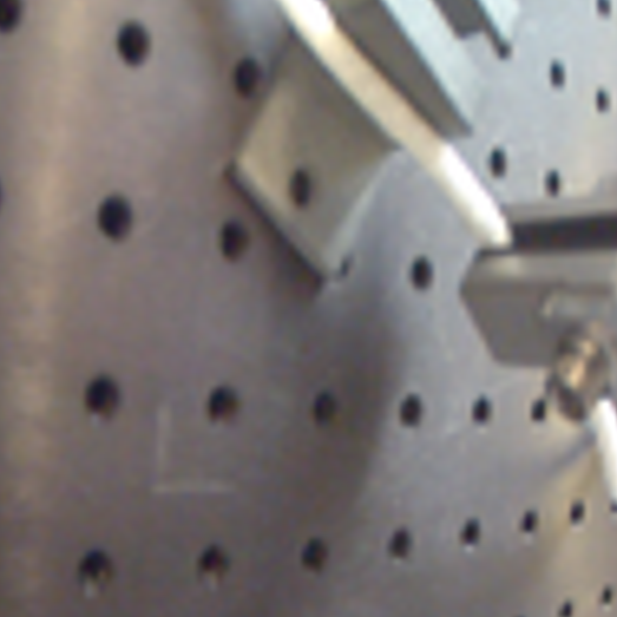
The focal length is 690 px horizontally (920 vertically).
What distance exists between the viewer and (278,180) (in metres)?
0.134

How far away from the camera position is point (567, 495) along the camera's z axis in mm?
196

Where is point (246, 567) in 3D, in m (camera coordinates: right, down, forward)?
(-0.013, 0.040, 0.137)

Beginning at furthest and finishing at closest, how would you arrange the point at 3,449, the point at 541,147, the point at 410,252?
the point at 541,147
the point at 410,252
the point at 3,449

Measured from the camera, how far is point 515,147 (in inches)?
6.95

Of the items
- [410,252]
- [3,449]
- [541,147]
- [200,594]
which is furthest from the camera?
[541,147]

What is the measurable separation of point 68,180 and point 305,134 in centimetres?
4.8

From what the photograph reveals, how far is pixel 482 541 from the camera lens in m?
0.176

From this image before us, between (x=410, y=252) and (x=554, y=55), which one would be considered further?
(x=554, y=55)

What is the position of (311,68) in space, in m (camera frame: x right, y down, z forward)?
(0.001, -0.036, 0.137)

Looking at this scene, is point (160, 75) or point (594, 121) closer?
point (160, 75)

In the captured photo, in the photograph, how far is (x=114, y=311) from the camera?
0.120 m

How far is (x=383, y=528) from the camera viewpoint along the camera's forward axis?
157 mm

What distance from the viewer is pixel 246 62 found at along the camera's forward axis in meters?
0.135

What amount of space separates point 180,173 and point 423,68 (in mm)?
47

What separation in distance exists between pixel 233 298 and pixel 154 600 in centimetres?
4.7

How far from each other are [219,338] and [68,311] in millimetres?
30

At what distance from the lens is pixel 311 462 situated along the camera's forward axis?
14.5 centimetres

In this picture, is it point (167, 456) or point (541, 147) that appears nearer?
point (167, 456)

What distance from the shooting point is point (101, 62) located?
0.382ft

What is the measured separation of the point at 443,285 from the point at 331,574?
5.7 cm

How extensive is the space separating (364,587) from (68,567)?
0.225 ft

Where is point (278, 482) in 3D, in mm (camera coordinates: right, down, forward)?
(-6, 27, 141)
